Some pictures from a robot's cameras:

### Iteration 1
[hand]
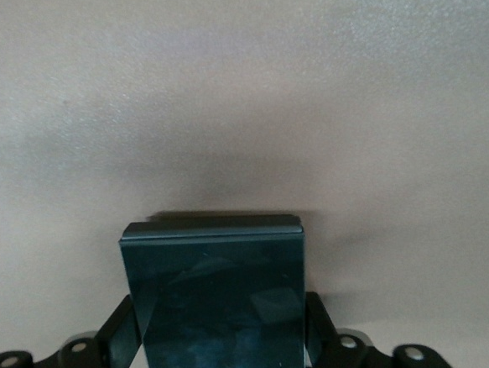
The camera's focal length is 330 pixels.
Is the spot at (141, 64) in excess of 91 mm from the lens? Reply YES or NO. YES
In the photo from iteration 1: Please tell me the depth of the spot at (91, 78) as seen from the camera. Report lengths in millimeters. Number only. 122

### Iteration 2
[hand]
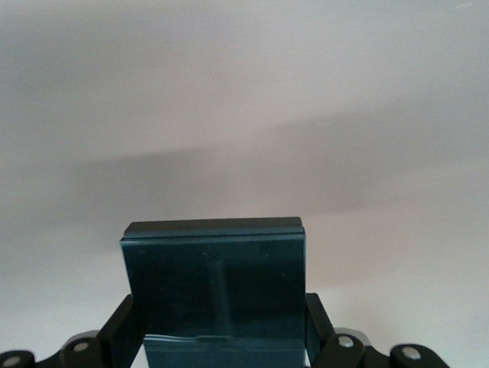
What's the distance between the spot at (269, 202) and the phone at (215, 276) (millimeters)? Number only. 152
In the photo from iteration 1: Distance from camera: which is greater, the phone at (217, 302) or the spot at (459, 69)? phone at (217, 302)
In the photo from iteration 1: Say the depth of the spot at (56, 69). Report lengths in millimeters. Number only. 123
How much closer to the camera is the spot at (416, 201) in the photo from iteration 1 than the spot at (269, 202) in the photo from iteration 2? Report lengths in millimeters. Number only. 149
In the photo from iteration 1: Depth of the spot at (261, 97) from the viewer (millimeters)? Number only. 117
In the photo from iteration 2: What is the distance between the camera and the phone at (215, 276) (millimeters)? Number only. 123
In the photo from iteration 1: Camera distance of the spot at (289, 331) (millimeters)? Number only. 131
